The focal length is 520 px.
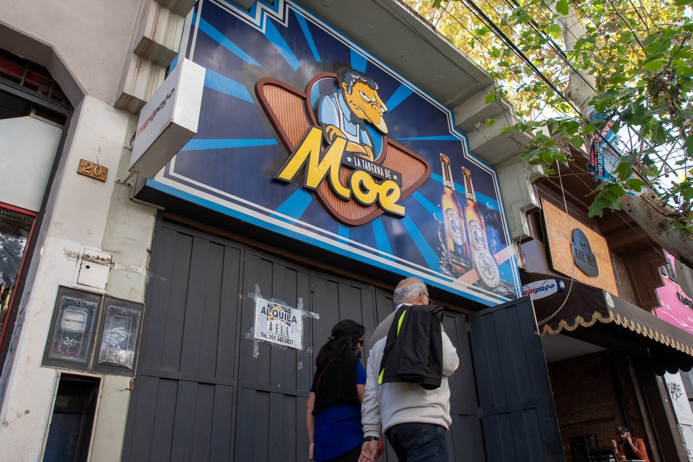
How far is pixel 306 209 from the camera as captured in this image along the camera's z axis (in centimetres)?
583

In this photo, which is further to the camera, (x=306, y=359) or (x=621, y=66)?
(x=621, y=66)

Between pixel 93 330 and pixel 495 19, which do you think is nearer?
pixel 93 330

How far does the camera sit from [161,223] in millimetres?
4852

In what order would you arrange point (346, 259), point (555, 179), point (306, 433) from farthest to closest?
point (555, 179)
point (346, 259)
point (306, 433)

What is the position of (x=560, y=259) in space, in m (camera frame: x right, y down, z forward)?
(4.18, 0.55, 10.14)

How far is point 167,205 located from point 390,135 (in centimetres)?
372

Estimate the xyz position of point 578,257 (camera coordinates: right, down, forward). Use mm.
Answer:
(4823, 547, 10805)

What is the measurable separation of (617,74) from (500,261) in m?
3.20

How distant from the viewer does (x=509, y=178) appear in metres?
9.23

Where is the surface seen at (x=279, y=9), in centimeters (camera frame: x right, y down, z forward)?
(-87, -289, 677)

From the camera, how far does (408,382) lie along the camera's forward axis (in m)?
3.09

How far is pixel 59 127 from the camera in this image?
4.97 metres

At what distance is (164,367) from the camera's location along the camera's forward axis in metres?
4.37

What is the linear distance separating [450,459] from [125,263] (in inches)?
177

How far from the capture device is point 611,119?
23.1ft

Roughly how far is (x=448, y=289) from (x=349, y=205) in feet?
6.22

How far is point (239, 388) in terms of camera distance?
187 inches

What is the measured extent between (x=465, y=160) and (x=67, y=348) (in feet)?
22.2

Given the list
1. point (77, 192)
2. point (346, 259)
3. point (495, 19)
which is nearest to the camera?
point (77, 192)

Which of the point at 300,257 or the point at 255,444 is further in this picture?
the point at 300,257

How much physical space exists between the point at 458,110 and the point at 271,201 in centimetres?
482

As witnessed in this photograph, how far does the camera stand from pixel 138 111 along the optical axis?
16.2 ft
